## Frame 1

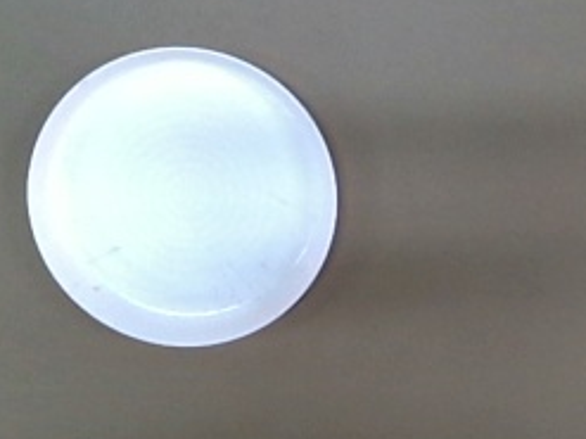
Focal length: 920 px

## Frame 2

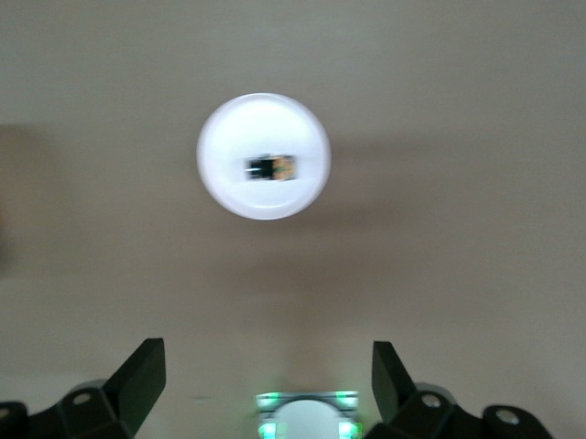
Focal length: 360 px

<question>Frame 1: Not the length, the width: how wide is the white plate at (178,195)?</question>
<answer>Close to 18.6 centimeters.</answer>
